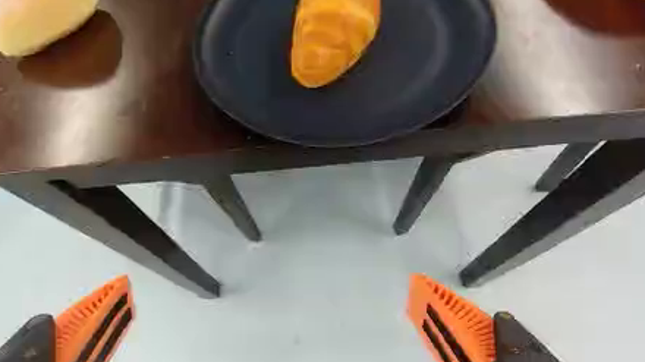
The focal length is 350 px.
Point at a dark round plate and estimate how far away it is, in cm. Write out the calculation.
Location: (433, 71)
Edges: (192, 43), (494, 43)
Size in pixels = 494 - 192 = 302 px
Physical size ≈ 23.3 cm
Depth = focal length · physical size / size in pixels = 350 · 23.3 / 302 = 27.0 cm
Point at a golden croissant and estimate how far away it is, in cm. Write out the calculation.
Location: (337, 25)
Edges: (293, 24), (378, 24)
Size in pixels = 378 - 293 = 85 px
Physical size ≈ 6.6 cm
Depth = focal length · physical size / size in pixels = 350 · 6.6 / 85 = 27.2 cm
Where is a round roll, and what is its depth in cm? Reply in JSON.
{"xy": [40, 10], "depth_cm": 30.3}
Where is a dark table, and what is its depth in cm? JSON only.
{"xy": [147, 137], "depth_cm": 28.1}
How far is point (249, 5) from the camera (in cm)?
32.0
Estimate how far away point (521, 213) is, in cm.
88.7
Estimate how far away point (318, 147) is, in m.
0.247
